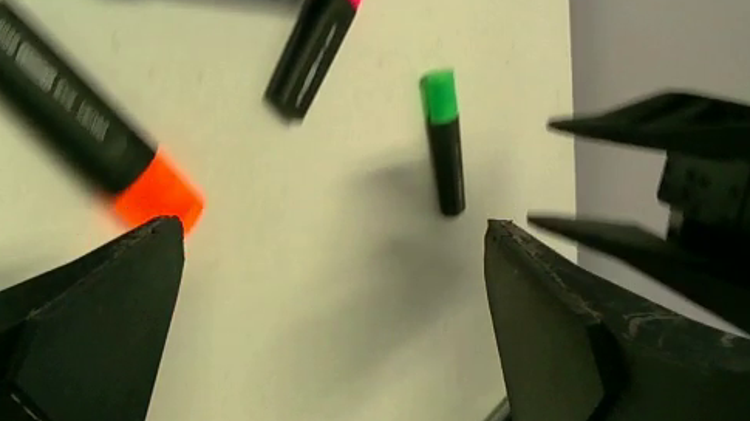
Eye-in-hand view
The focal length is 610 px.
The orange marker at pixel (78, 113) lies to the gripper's left.
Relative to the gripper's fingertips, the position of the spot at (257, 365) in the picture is lower.
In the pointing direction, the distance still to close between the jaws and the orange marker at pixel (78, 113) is 0.061 metres.
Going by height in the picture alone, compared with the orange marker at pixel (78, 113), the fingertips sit lower.
